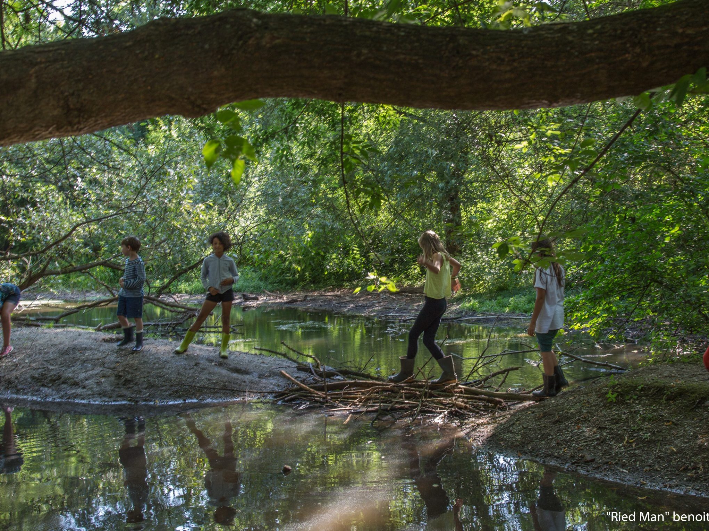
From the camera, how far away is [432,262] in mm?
7758

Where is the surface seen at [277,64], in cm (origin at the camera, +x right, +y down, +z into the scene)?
(-32, -83, 264)

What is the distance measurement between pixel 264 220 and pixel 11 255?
9.97 m

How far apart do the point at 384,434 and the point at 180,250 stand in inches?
356

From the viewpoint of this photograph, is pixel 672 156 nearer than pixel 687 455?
No

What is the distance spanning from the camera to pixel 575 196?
560 centimetres

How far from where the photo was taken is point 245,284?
2954 centimetres

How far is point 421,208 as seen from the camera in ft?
60.3

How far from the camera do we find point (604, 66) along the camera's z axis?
107 inches

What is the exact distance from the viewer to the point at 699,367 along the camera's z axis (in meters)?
6.59

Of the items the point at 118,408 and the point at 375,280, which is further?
the point at 118,408

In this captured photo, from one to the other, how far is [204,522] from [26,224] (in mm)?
9824

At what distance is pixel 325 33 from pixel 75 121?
109cm

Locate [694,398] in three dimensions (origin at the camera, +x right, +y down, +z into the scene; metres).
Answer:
(3.01, 1.18, 5.77)

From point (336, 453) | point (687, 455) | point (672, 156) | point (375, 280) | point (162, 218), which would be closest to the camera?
point (375, 280)

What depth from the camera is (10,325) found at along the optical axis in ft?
33.5

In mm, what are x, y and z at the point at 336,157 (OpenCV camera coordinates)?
(-157, -959, 5701)

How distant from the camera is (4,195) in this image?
10855 millimetres

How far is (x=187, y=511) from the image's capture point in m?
4.96

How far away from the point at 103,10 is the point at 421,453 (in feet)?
19.4

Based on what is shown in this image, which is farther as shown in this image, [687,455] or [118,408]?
[118,408]

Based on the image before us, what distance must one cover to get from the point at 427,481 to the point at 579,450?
4.66 ft

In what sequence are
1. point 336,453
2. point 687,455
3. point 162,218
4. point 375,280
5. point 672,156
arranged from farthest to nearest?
1. point 162,218
2. point 672,156
3. point 336,453
4. point 687,455
5. point 375,280
